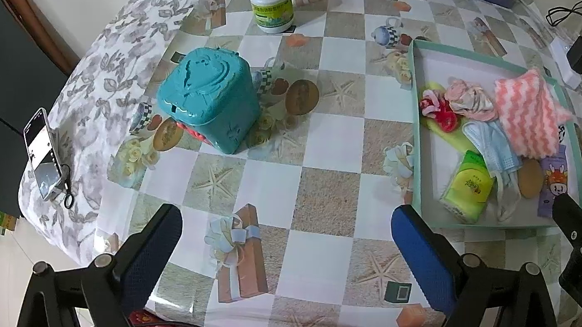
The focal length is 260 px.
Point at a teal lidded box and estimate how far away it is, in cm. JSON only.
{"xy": [211, 100], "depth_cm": 21.6}
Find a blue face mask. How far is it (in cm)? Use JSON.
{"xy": [492, 144], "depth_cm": 20.9}
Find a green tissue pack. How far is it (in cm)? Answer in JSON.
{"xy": [469, 186], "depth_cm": 20.2}
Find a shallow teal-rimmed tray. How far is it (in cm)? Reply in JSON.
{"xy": [415, 115], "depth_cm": 25.1}
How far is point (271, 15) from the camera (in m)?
0.339
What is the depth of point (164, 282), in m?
0.221
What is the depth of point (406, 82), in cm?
30.0
